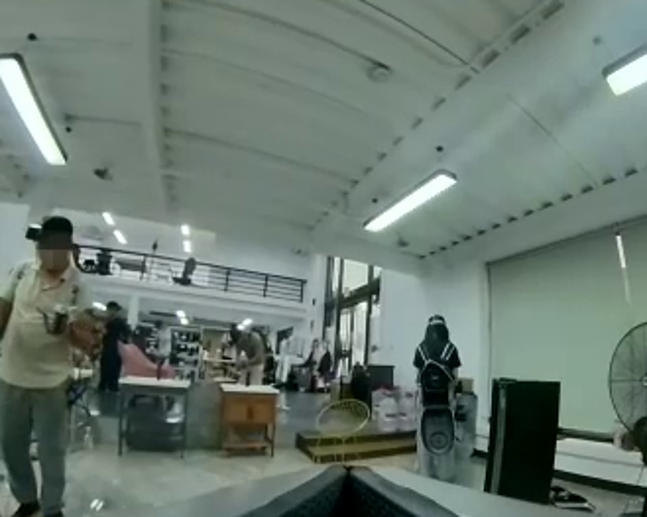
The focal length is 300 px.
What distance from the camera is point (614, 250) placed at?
2.32m

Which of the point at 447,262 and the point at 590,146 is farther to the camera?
the point at 447,262

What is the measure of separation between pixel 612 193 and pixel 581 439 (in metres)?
2.53

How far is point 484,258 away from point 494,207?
84.4 centimetres

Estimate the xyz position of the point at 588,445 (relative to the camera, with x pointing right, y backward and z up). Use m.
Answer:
(2.584, -1.851, -1.684)

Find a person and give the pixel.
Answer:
(36, 380)

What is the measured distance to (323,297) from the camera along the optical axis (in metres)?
6.16

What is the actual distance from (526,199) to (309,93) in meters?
2.42

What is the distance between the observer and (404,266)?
15.060 ft

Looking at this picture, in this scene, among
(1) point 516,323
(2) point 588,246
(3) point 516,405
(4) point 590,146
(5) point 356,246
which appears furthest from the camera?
(5) point 356,246

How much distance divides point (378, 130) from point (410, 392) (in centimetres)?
350.7

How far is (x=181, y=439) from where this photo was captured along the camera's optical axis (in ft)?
8.82

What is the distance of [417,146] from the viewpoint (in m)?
2.39

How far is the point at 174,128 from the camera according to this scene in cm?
234.0

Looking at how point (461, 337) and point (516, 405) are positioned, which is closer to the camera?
point (516, 405)

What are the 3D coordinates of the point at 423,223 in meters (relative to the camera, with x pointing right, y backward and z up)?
(1.235, -3.620, 0.466)

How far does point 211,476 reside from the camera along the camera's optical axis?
81.65 inches

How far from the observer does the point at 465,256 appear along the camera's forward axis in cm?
392.1
